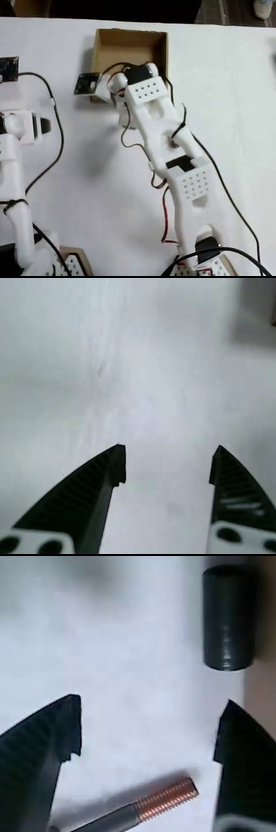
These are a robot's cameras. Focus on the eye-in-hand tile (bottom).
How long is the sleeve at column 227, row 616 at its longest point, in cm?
3.8

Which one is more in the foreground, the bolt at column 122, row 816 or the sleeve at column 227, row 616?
sleeve

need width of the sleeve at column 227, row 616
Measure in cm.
1.9

